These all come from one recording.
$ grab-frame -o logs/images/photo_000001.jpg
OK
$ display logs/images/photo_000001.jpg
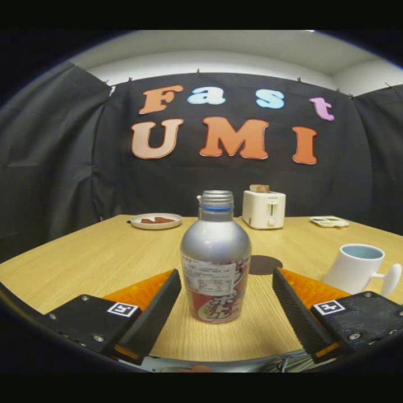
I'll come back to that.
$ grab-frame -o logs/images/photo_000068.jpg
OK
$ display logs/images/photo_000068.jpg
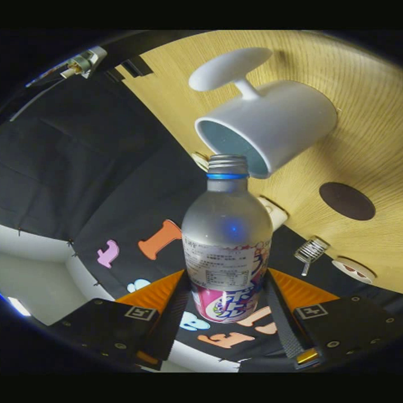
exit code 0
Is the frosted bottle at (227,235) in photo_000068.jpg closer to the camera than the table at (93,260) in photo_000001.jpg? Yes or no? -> Yes.
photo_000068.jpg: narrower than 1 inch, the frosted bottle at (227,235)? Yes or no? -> No.
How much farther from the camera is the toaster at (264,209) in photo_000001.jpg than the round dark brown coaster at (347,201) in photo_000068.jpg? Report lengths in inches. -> 16.3
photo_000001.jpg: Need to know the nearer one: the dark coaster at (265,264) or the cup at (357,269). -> cup
